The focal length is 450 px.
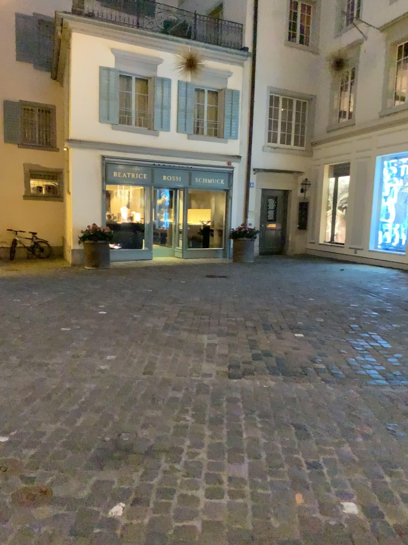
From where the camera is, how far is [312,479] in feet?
7.22

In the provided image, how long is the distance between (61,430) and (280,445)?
1273mm

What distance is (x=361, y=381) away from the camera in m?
3.59

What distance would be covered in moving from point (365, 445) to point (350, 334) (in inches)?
96.8

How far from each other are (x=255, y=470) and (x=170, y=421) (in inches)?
28.3

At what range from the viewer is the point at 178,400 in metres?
3.14

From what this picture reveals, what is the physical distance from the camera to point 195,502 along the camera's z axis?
199 centimetres

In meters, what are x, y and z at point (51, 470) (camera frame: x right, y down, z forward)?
(-0.75, 1.00, 2.22)

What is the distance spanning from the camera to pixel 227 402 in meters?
3.12

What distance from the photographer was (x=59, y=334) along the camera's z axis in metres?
4.72

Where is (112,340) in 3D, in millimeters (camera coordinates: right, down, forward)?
(-912, 746, 4547)

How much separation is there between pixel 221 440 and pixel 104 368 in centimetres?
151

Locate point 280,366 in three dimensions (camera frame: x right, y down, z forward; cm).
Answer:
(67, 86, 390)

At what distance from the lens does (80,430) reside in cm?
266

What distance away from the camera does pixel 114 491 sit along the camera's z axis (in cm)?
207

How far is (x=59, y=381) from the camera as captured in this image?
136 inches
